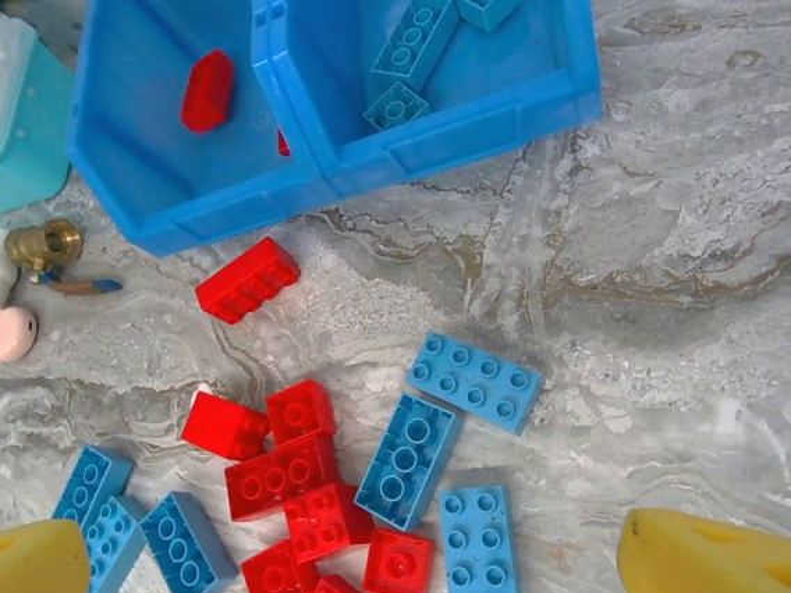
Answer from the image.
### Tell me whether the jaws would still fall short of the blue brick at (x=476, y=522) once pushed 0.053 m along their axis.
Yes.

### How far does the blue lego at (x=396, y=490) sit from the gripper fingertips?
I'd put it at 0.201 m.

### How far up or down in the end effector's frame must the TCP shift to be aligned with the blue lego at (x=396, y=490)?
In the gripper frame, the vertical correction needed to align with the blue lego at (x=396, y=490) is 0.125 m down.

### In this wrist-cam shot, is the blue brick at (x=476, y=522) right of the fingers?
Yes.

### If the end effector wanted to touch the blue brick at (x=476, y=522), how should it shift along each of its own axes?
Go 0.061 m right, 0.119 m down and 0.126 m forward.

